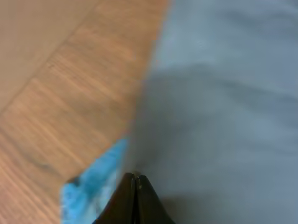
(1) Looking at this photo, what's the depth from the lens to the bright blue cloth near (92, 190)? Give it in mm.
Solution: roughly 175 mm
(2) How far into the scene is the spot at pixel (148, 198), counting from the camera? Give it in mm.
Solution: roughly 68 mm
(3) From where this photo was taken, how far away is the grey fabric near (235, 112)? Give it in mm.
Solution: roughly 188 mm
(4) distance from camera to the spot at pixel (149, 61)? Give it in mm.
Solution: roughly 220 mm
